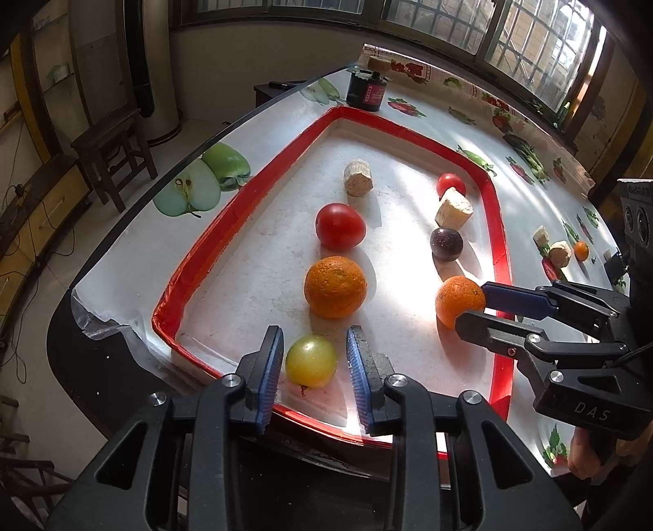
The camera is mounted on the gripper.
Q1. Which is nearer to us in this shot, the point at <256, 378> or the point at <399, 242>?
A1. The point at <256, 378> is in front.

Q2. Which is nearer to us in this shot, the point at <289, 108> or the point at <372, 293>?
A2. The point at <372, 293> is in front.

Q3. Which is nearer to us in this shot, the point at <196, 111> or the point at <222, 205>?
A3. The point at <222, 205> is in front.

Q4. What's the z-distance of the point at <401, 222> from the camera?
A4. It's about 20.2 cm away.

Q5. need distance the point at <401, 222> to the point at <399, 242>
A5. My estimate is 2.2 cm.

Q6. How long would a straight line from the point at <222, 205> to the point at <372, 293> be?
A6. It's about 13.1 cm.

